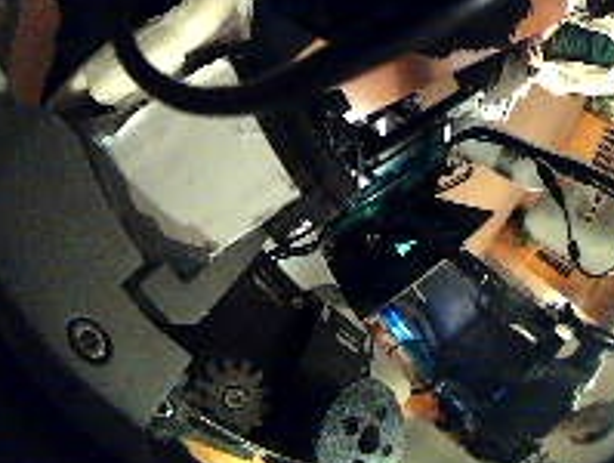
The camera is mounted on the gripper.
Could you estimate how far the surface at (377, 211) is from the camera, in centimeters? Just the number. 51.1
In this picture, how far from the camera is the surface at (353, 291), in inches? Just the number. 20.1
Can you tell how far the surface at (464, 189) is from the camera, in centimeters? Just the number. 208.0
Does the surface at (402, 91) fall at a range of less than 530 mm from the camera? Yes.
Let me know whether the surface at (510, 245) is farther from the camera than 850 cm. No.
